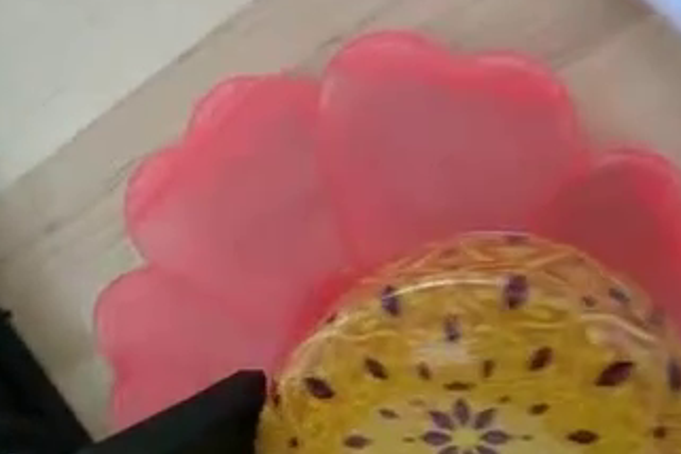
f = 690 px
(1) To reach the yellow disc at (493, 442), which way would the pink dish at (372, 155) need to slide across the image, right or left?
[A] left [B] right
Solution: B
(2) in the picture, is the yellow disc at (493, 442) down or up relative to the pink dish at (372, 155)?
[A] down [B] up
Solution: A
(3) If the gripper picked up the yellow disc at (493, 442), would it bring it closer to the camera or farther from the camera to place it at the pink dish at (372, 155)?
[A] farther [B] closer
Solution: A
